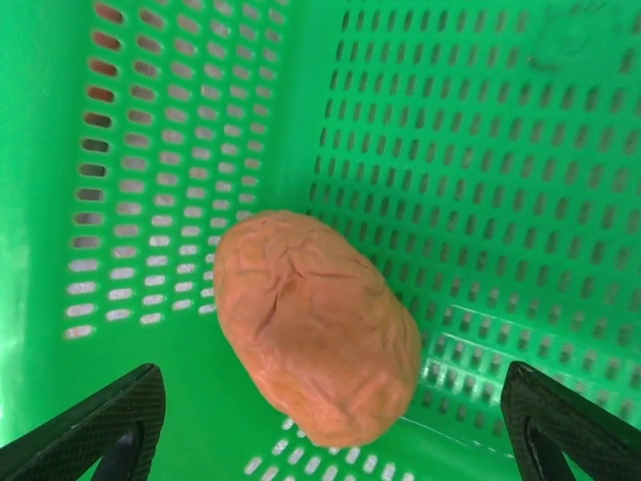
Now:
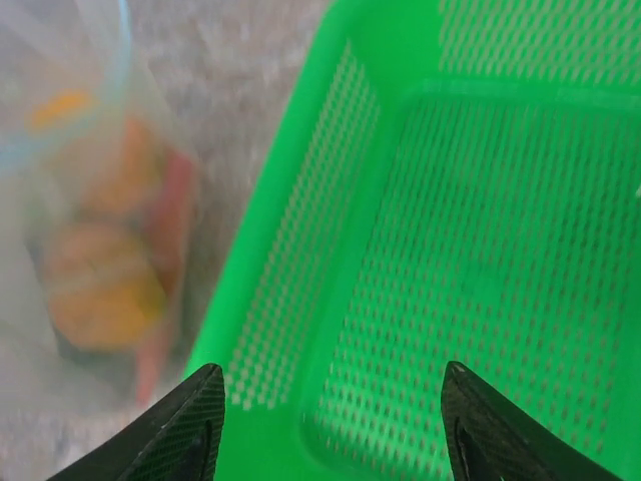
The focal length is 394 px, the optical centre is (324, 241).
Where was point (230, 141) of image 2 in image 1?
out of view
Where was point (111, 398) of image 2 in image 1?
hidden
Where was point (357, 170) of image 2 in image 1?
out of view
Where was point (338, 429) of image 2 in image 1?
hidden
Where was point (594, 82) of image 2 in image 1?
out of view
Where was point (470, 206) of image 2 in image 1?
out of view
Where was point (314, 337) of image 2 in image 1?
[271, 193]
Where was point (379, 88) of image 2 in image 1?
out of view
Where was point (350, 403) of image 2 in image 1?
hidden
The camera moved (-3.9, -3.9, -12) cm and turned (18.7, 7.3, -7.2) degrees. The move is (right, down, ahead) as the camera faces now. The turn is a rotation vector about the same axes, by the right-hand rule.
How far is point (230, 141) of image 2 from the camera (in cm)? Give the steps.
Same point in image 1: out of view, so can't triangulate
Depth ≈ 37.6 cm
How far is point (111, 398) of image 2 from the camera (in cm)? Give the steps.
Same point in image 1: hidden, so can't triangulate
Depth ≈ 33.2 cm
